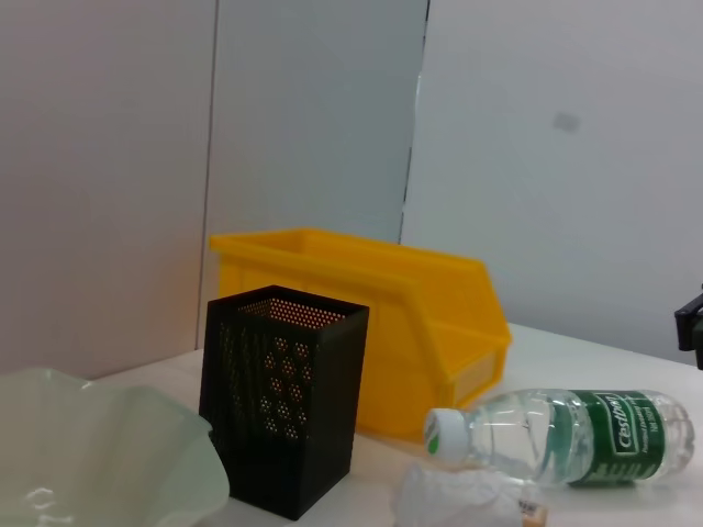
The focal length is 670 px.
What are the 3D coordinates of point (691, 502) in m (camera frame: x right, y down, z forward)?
(0.230, 0.157, 0.448)

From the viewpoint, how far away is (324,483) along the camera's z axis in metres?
0.400

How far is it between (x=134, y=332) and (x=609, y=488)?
387 mm

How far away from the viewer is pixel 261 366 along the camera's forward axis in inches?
14.53

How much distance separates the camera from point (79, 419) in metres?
0.375

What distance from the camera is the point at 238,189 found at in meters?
0.655

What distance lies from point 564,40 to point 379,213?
0.327 meters

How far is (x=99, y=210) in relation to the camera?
0.517 metres

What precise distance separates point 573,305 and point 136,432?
27.39 inches

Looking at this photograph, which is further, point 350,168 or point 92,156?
point 350,168

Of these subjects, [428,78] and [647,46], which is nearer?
[647,46]

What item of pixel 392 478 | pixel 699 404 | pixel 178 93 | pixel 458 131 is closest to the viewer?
pixel 392 478

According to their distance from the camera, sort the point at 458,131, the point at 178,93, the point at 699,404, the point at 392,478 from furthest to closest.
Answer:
the point at 458,131 > the point at 699,404 > the point at 178,93 > the point at 392,478

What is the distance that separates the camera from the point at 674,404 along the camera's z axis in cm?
46.6

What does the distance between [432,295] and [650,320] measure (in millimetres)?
438

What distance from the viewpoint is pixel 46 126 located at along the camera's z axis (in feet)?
1.531

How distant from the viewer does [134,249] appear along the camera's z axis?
0.556 meters

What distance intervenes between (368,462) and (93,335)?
0.244 metres

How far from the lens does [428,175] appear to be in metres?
0.968

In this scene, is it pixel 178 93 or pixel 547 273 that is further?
pixel 547 273

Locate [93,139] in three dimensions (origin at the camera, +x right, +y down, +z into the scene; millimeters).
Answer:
(-186, -95, 501)

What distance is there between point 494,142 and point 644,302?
28.9cm

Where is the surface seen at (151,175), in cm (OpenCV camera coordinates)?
(-16.0, -7.6, 55.6)
